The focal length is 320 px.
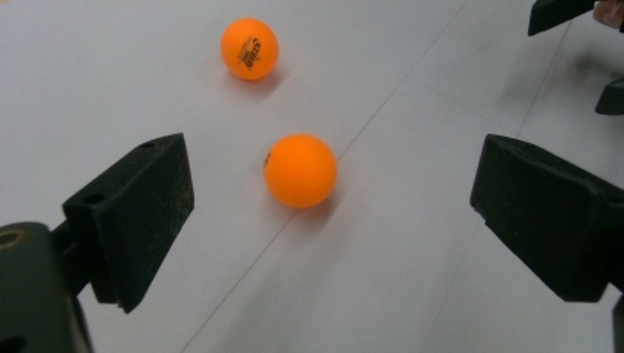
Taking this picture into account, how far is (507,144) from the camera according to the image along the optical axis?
8.3cm

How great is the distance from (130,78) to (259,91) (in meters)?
0.093

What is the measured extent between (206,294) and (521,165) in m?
0.144

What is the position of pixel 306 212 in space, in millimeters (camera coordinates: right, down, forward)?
(-3, 21, 185)

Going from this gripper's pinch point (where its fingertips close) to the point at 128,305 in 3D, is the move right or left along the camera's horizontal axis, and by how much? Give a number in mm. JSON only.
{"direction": "left", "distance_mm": 44}

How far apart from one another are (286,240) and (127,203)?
115mm

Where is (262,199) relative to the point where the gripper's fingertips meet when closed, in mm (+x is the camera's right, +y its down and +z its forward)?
(-33, 18, 79)

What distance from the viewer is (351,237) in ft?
0.588

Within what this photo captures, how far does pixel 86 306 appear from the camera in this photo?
0.492 ft

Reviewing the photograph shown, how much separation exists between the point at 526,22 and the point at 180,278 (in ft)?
1.208

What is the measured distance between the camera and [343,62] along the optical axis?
254 millimetres

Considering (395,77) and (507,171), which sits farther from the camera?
(395,77)

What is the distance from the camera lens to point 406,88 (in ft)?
0.803

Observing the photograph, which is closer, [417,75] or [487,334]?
[487,334]

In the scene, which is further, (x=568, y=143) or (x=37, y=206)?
(x=568, y=143)

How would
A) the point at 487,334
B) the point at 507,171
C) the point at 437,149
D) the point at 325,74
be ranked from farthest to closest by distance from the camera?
the point at 325,74, the point at 437,149, the point at 487,334, the point at 507,171

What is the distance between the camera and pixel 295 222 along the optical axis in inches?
7.12

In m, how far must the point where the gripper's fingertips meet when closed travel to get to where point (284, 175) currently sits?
0.054

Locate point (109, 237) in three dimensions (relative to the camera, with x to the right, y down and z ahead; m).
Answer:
(-0.040, 0.012, 0.063)

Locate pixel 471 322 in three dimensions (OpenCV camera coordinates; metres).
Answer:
(0.081, 0.074, 0.161)

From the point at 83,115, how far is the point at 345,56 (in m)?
0.192

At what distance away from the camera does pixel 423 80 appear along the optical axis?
0.251 metres

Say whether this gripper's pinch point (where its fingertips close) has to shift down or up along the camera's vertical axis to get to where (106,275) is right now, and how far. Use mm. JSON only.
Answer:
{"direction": "down", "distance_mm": 25}

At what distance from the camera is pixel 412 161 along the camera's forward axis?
210mm

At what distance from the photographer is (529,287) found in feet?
0.567

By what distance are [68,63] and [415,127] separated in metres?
0.255

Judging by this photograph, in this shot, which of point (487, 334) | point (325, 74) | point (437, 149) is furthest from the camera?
point (325, 74)
